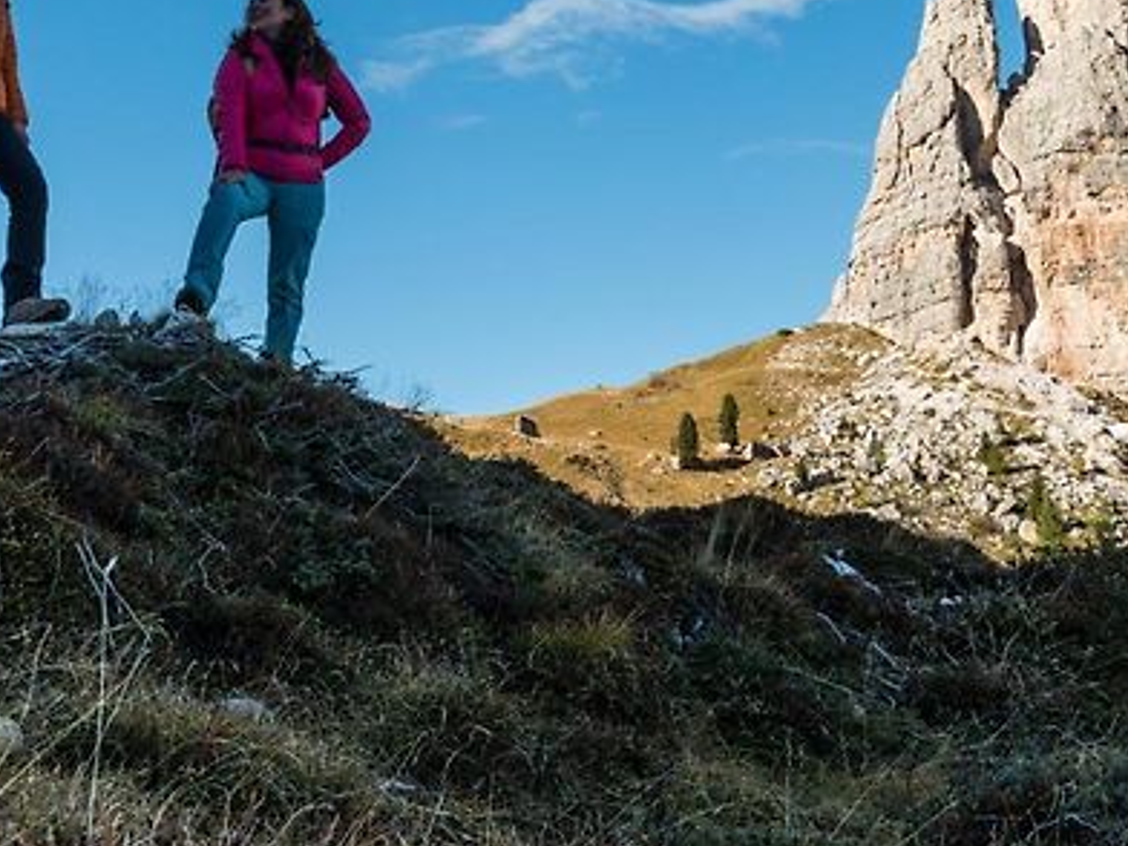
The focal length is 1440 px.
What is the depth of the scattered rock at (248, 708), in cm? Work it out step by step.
Edge pixels: (220, 701), (270, 713)
True size ≈ 17.5 cm
Size in the image = sqrt((270 - 220)^2 + (713 - 701)^2) = 51 px
Depth = focal length * true size / size in the image = 1440 * 17.5 / 51 = 494.1 cm
